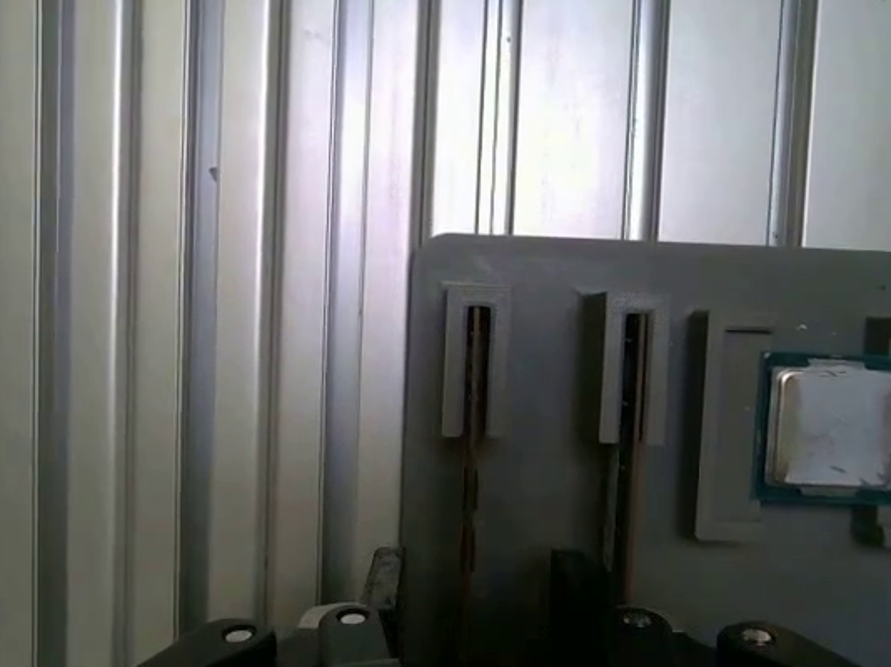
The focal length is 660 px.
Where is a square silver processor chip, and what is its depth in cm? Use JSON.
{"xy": [835, 409], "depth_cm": 16.0}
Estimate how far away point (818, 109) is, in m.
0.174
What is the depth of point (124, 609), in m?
0.184
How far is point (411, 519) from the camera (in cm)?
17.6
